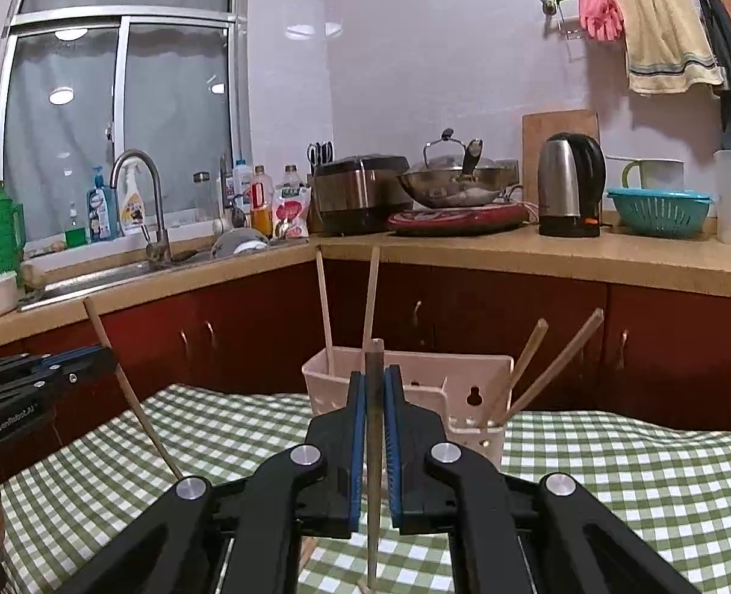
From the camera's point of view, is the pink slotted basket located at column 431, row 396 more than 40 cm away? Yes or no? No.
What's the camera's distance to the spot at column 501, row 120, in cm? ~105.5 cm.
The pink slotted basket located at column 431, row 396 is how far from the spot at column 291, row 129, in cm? ~149.8 cm.
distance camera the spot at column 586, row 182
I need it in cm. ~63.1 cm.
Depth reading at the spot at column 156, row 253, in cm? ~104.0 cm.
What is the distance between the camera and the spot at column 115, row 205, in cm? ~105.4 cm.
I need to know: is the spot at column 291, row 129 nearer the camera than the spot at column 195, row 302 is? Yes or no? No.
